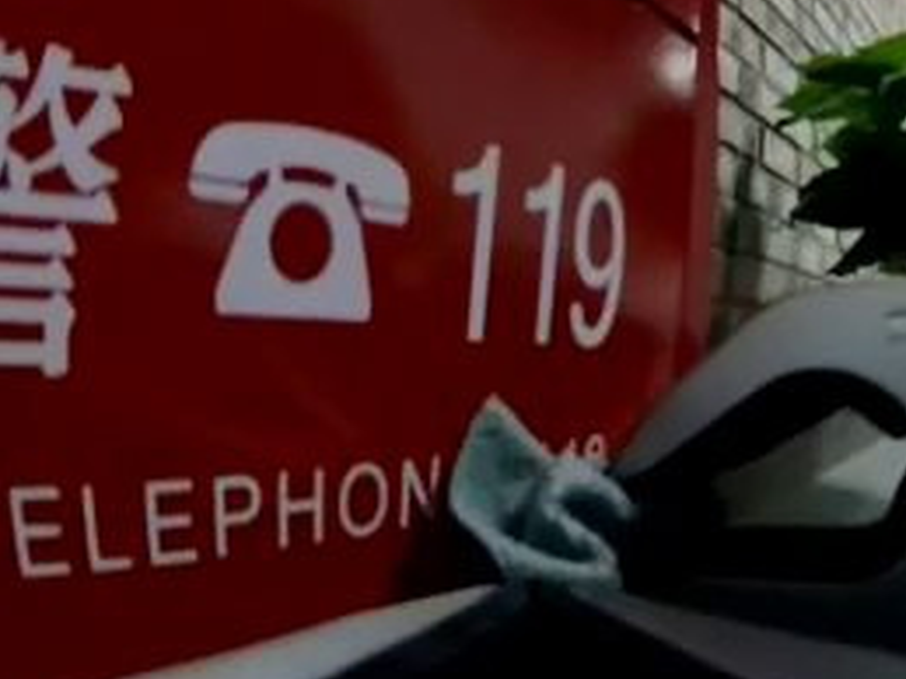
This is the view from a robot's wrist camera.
**From the image, estimate how long the cloth really is. Measure in millimeters. Roughly is fine. Write numbers in words.**
forty-eight millimetres

**how far is the red fire extinguisher box seen at (124, 47) from the cloth seen at (543, 512) in real life
Measure in millimeters. Roughly is fine. Write numbers in words.**
one hundred thirty-five millimetres

**What distance is the red fire extinguisher box from the camera at (millimeters)? Roughly is fine. Write numbers in words.**
seventy-eight millimetres

**How far back from the lens is the cloth (millimeters)? Roughly is fine. Write numbers in words.**
one hundred twenty-seven millimetres

